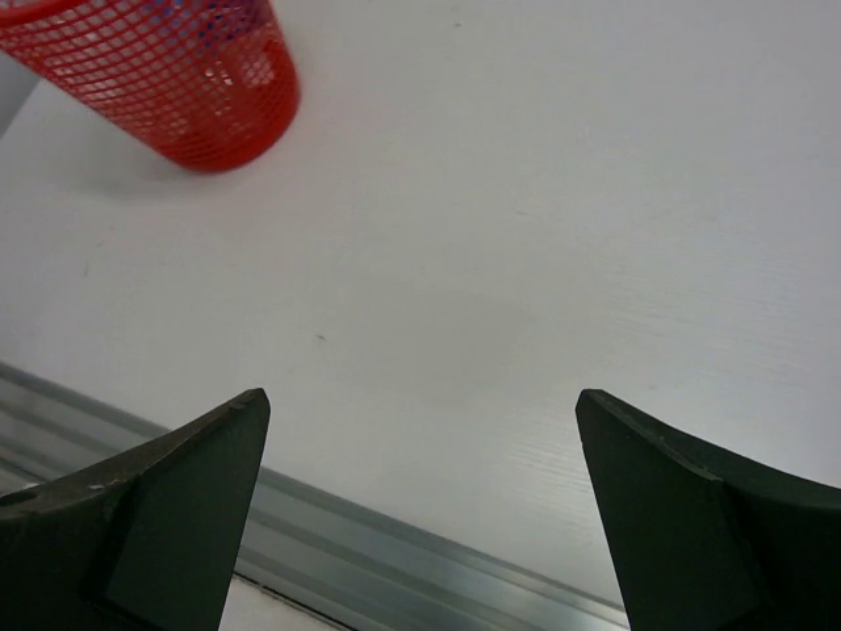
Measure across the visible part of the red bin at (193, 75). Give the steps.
Physical size: about 21.8 cm
Opposite edges: (57, 85), (298, 85)
Size in pixels = 298 - 57 = 241 px
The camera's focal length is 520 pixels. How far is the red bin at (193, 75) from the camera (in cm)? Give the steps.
Depth = focal length * physical size / size in pixels = 520 * 21.8 / 241 = 47.0 cm
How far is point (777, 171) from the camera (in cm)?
41.6
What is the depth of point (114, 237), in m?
0.56
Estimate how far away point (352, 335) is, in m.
0.45
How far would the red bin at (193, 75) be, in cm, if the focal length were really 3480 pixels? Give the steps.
Depth = focal length * physical size / size in pixels = 3480 * 21.8 / 241 = 314.8 cm
